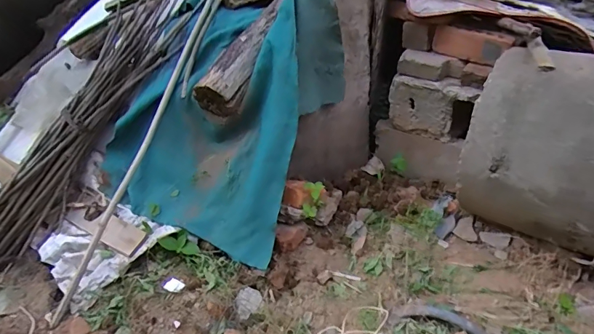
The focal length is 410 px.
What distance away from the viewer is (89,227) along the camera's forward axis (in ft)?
4.304

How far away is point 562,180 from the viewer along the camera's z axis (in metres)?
0.920

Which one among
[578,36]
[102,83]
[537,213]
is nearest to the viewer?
[537,213]

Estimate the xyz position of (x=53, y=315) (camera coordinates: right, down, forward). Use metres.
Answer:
(-0.647, 0.394, 1.098)

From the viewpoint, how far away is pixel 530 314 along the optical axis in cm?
100.2

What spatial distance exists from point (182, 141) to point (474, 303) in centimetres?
98.2

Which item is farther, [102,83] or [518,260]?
[102,83]

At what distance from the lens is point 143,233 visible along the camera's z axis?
1261mm

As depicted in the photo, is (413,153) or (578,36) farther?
(413,153)

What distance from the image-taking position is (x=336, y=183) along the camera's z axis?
1.495 metres

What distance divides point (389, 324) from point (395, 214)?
439mm

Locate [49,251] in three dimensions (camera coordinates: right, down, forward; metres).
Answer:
(-0.757, 0.257, 1.259)

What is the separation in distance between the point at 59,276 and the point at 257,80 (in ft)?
2.669

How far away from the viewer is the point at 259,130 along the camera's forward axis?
49.12 inches

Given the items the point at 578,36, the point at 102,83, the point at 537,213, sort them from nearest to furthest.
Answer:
the point at 537,213
the point at 578,36
the point at 102,83

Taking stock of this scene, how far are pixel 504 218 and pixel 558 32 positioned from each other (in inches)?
21.46

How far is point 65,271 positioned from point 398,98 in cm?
117.2

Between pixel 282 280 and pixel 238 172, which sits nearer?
pixel 282 280

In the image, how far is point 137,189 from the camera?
132.6 centimetres

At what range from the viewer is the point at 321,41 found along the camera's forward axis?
3.964 ft

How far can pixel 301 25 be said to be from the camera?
116.4cm

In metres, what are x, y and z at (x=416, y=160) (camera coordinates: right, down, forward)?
(0.441, -0.025, 1.500)

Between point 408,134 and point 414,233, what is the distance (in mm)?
375
